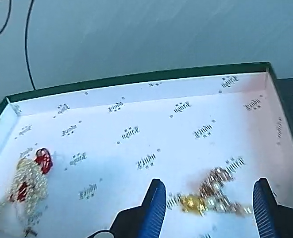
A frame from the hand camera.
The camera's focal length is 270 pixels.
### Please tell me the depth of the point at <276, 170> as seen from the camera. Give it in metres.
Maybe 0.199 meters.

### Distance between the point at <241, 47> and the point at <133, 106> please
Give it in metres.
Best guess: 0.147 meters.

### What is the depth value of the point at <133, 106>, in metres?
The depth is 0.303 meters.

